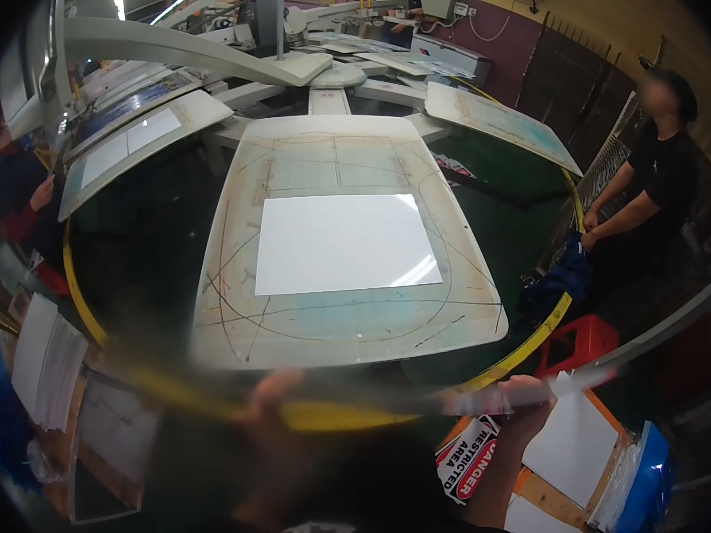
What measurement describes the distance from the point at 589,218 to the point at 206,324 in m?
1.497

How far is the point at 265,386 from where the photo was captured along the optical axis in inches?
10.75

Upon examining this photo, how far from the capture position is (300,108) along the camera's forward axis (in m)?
1.354

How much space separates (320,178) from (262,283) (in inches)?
12.75

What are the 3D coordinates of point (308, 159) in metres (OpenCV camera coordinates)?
(-0.130, -0.295, 0.706)

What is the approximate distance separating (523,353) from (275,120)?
1056 millimetres

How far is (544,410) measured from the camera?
25.5 centimetres

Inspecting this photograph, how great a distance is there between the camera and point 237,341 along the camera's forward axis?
41.2 centimetres

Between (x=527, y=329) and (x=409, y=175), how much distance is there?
2.696ft

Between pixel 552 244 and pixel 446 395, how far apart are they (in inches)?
64.39

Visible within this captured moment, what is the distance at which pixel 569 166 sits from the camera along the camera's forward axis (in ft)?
3.141

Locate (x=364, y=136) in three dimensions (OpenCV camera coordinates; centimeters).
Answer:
(2.8, -41.8, 80.4)

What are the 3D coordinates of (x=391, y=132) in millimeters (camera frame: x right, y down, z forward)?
(117, -449, 833)

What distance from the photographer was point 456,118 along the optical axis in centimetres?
100.1

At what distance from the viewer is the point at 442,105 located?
1061 millimetres

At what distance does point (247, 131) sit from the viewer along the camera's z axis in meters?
0.791

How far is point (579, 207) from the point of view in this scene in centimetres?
104.1
